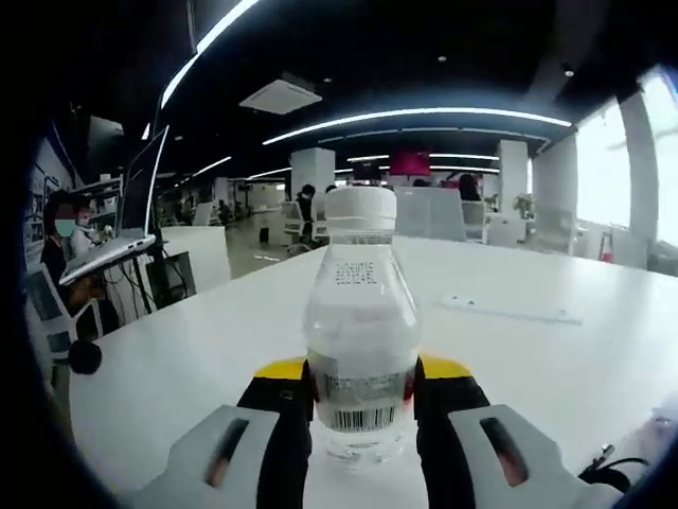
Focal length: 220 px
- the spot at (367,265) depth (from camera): 9.2 centimeters
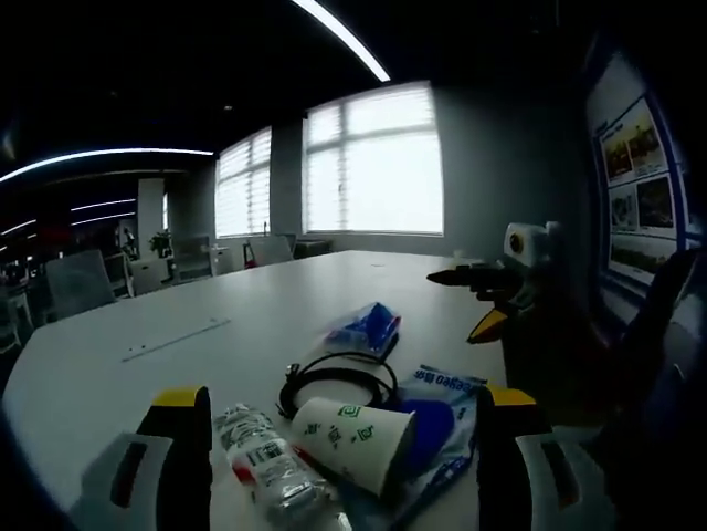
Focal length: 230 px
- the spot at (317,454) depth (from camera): 13.6 centimeters
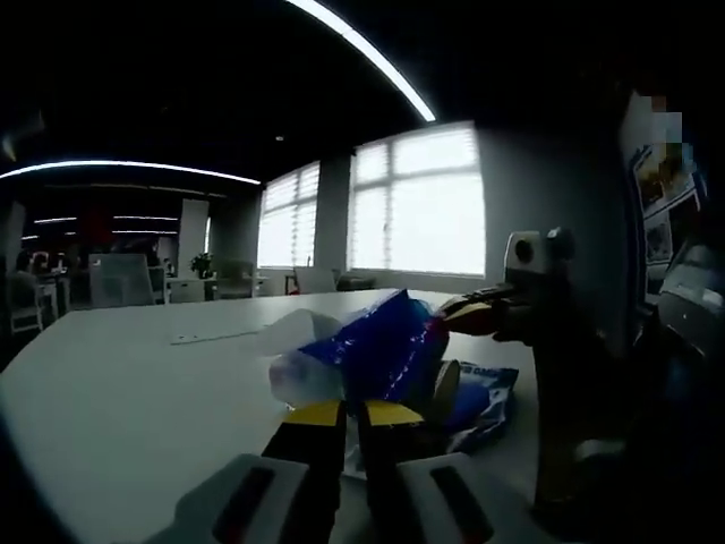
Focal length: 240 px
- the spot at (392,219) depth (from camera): 291.3 centimeters
